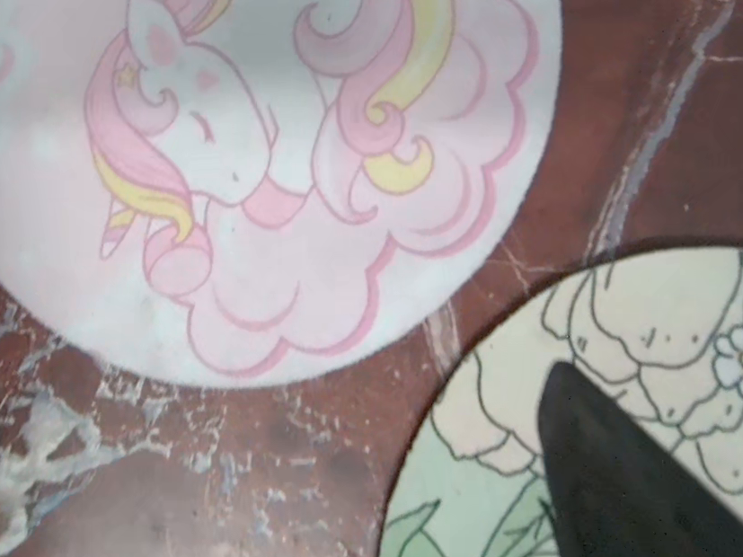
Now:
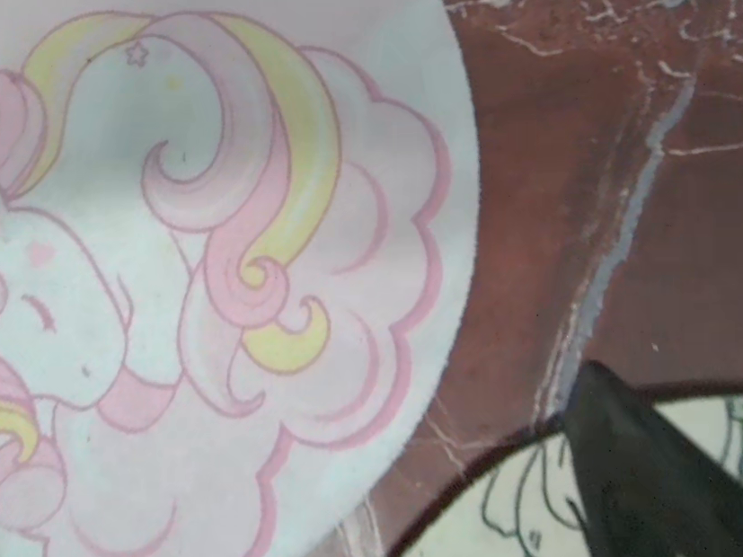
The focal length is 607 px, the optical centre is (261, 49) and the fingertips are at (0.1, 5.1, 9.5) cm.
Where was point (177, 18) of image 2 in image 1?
out of view
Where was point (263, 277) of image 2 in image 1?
[384, 117]
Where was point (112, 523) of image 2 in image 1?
[246, 298]
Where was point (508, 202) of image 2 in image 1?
[580, 82]
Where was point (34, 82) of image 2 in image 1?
out of view
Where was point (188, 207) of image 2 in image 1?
[328, 57]
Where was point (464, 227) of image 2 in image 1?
[545, 96]
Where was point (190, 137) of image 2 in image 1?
[336, 2]
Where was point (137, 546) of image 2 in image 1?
[265, 318]
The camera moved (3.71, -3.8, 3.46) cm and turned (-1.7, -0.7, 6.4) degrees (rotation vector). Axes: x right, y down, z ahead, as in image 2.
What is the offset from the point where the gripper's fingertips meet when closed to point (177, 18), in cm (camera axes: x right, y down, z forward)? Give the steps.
Match in image 1: out of view, so can't triangulate
Depth ≈ 13.8 cm
Right of the camera = (x - centre x) * depth / focal length = (177 - 261) * 13.8 / 607 = -1.9 cm
Down from the camera = (y - centre y) * depth / focal length = (18 - 49) * 13.8 / 607 = -0.7 cm
Offset = (right, down, depth) - fingertips = (-1.9, -0.7, 13.8) - (0.1, 5.1, 9.5) = (-2.0, -5.8, 4.3) cm
Between the fingers? no
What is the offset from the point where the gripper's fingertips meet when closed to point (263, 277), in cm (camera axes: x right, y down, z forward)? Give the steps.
Match in image 1: (384, 117)
Lens distortion: small
With the camera's turn undone = (384, 117) rotated by (1.7, 0.7, -6.4) degrees = (397, 84)
Parallax in y = 84 - 277 = -193 px
Pixels from centre = 84 - 49 = 35 px
Depth = (focal length * move down - pixels from centre * move ahead) / parallax = (607 * (-3.8) - 35 * 3.46) / (-193) = (-2306.6 - 121.1) / (-193) = -2427.7 / (-193) = 12.6 cm
Right of the camera ≈ 0.0 cm
Down from the camera ≈ 4.4 cm
Offset = (right, down, depth) - fingertips = (0.0, 4.4, 12.6) - (0.1, 5.1, 9.5) = (-0.1, -0.7, 3.1) cm
Between the fingers? no
